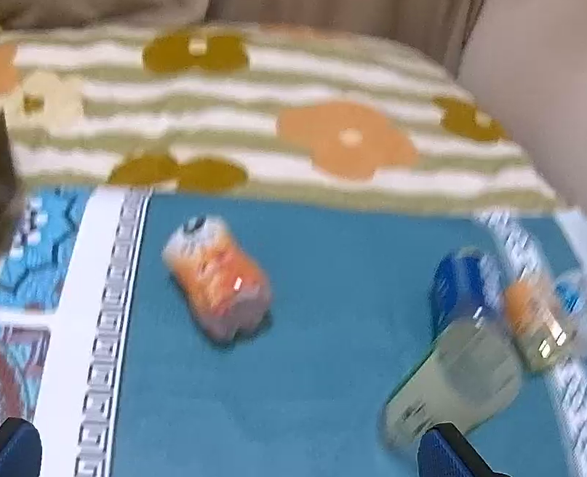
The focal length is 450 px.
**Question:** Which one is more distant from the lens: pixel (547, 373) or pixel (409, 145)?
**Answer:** pixel (409, 145)

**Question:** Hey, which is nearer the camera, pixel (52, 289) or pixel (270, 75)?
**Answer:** pixel (52, 289)

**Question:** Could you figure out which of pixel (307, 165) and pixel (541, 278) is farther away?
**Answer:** pixel (307, 165)

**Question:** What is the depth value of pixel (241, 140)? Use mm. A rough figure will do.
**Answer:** 835 mm

